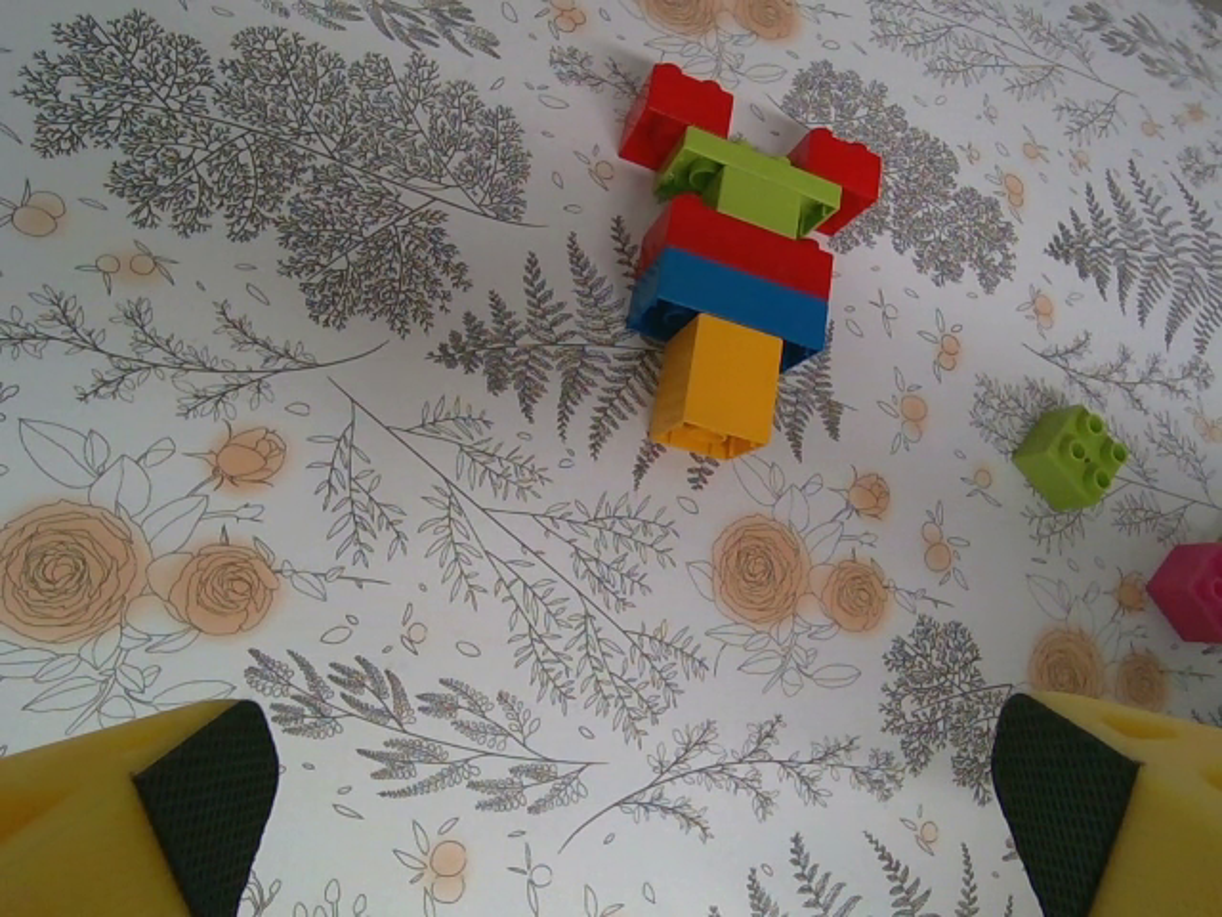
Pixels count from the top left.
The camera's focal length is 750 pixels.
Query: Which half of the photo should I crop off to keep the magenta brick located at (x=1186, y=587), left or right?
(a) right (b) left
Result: b
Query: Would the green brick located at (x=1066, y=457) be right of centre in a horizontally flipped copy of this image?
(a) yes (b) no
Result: b
